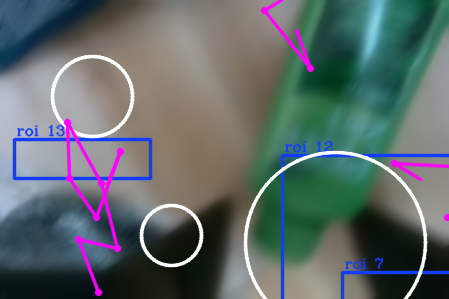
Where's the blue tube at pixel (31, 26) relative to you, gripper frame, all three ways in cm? Left by 8.4 cm, then up by 6.4 cm, then forward by 0.4 cm.
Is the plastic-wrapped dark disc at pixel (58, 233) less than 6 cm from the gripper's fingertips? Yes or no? No.
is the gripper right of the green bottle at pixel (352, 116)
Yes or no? No.
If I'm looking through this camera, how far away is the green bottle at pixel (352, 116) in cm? 7.3 cm.
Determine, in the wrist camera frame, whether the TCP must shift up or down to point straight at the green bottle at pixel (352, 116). Up.
